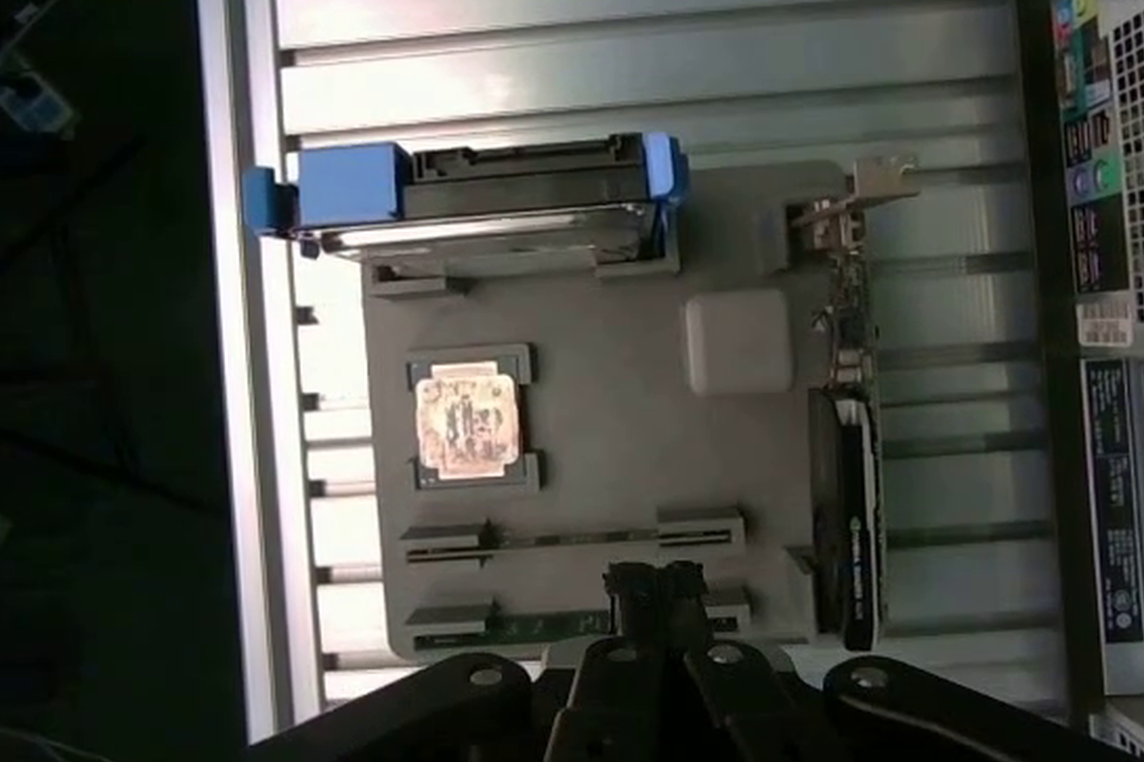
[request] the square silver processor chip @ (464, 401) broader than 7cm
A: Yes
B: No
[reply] B
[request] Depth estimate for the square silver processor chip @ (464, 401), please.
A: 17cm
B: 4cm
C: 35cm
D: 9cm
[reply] C
